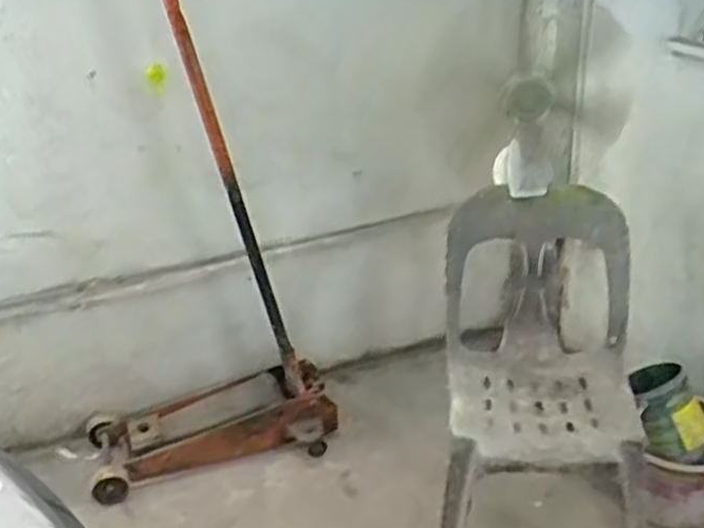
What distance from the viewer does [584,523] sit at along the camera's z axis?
191.1cm

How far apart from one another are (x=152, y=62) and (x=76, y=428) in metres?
1.026

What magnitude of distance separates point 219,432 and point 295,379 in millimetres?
249

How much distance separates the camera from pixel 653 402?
1.773 m

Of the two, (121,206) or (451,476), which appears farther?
(121,206)

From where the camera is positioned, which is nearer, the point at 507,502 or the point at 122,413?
the point at 507,502

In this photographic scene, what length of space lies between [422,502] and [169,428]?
68.0 centimetres

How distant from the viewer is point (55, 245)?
77.93 inches

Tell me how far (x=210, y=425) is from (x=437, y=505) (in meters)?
0.622

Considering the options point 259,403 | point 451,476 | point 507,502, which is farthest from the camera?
point 259,403

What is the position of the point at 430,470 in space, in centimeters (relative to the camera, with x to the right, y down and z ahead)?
(19.9, 52.3, 205.3)

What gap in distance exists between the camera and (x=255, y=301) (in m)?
2.123

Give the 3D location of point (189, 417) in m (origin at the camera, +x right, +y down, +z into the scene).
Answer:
(-0.431, 0.408, 2.130)

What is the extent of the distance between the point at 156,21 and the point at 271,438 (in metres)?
1.085

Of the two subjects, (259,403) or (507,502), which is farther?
(259,403)

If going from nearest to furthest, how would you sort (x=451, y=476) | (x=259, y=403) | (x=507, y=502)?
(x=451, y=476) < (x=507, y=502) < (x=259, y=403)

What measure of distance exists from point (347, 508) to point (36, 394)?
2.890ft

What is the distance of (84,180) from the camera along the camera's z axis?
1.932 metres

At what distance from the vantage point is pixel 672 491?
1786 millimetres

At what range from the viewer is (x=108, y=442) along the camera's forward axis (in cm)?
215.3

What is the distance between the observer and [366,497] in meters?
2.080

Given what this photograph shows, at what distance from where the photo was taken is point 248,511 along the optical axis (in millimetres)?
2063

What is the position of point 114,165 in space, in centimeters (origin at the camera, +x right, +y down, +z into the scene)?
(-57.7, -24.0, 192.8)
